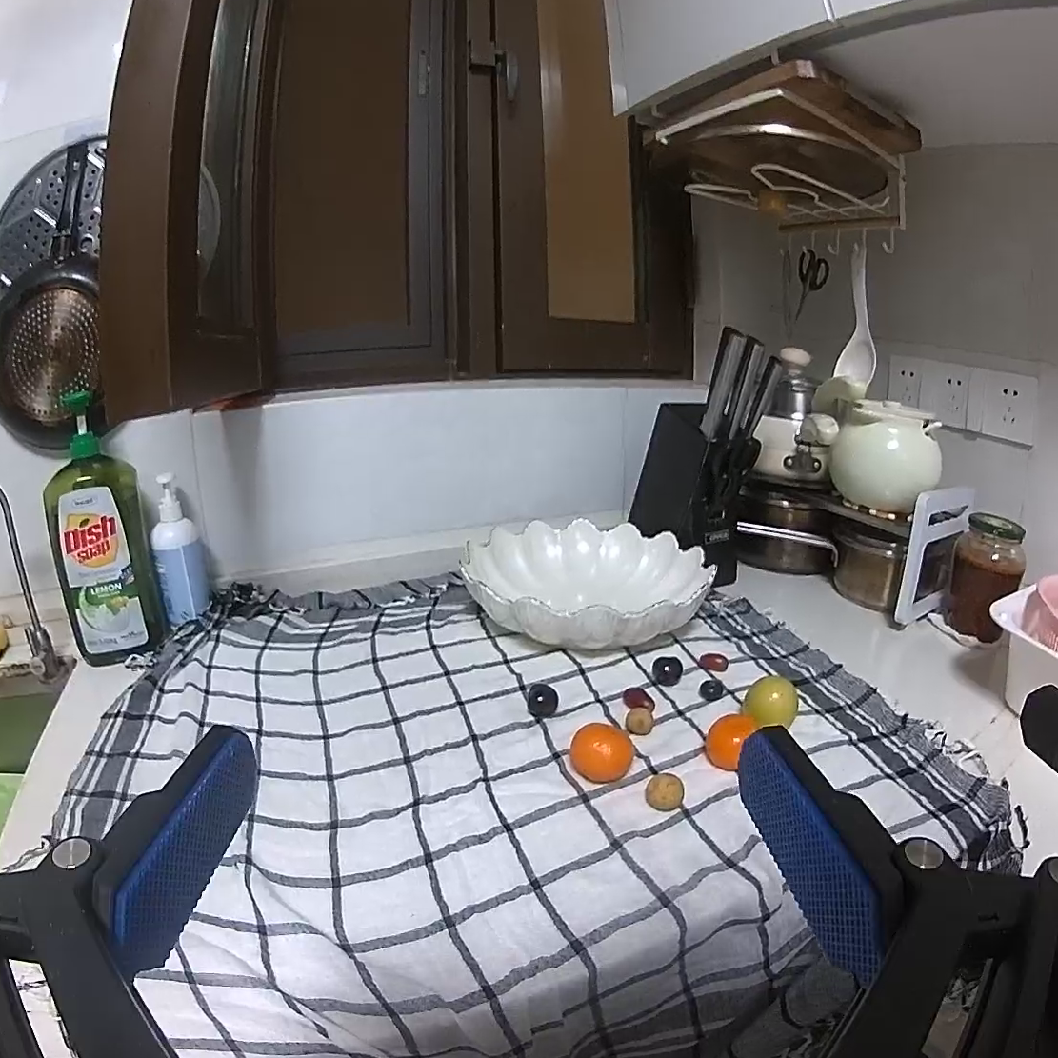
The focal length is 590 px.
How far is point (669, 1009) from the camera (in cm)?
29.2
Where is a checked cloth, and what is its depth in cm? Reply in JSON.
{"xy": [443, 940], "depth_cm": 27.2}
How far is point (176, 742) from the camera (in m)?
0.43
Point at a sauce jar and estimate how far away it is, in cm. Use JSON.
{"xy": [988, 553], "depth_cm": 51.7}
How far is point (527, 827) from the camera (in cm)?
36.0
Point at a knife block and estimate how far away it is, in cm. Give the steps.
Position in the image: (681, 485)
Edge pixels: (683, 403), (683, 548)
Apparent size = 548 - 403 = 145 px
Physical size ≈ 18.5 cm
Depth = focal length × physical size / apparent size = 590 × 18.5 / 145 = 75.3 cm
